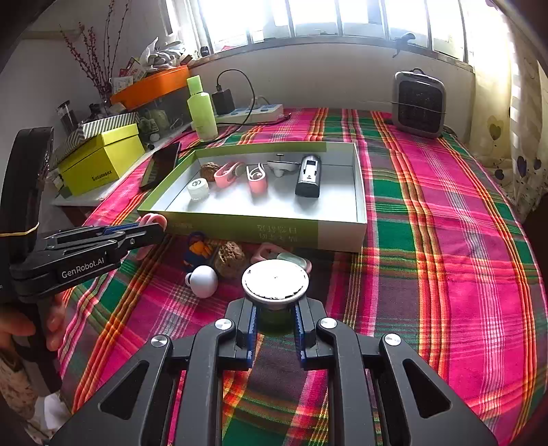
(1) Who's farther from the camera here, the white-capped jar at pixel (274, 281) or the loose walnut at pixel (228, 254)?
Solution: The loose walnut
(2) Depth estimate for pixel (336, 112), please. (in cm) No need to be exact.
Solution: 45 cm
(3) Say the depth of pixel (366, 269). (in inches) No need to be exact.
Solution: 6 in
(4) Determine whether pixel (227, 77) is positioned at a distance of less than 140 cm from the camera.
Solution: Yes
